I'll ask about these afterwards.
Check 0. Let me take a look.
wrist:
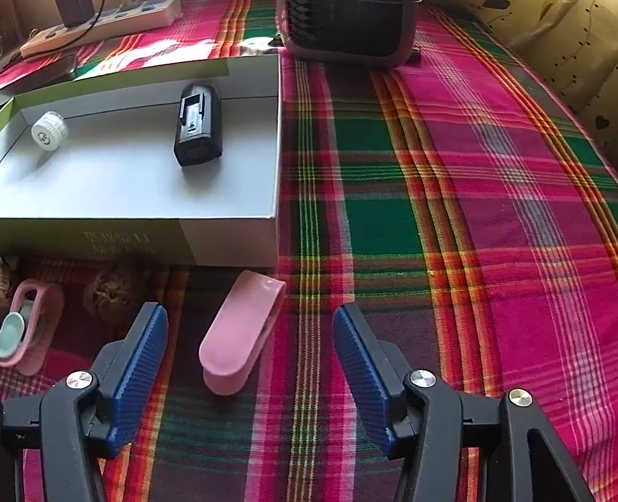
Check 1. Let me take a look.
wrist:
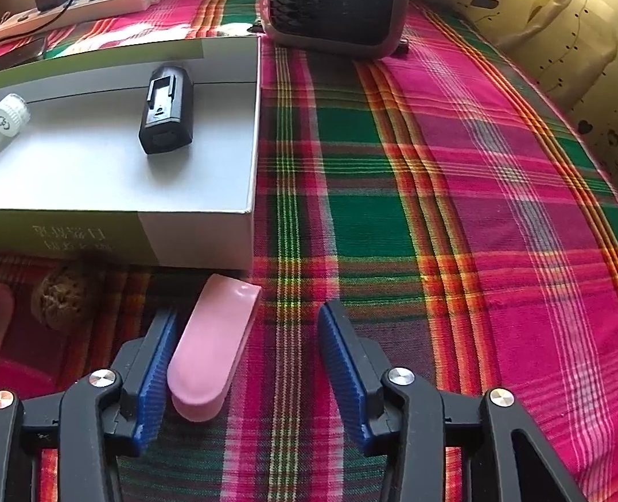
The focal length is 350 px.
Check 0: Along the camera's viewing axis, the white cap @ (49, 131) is 7.6 inches out.
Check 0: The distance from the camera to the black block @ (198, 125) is 7.5 inches.
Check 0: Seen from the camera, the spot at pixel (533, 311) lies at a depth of 6.0 inches.
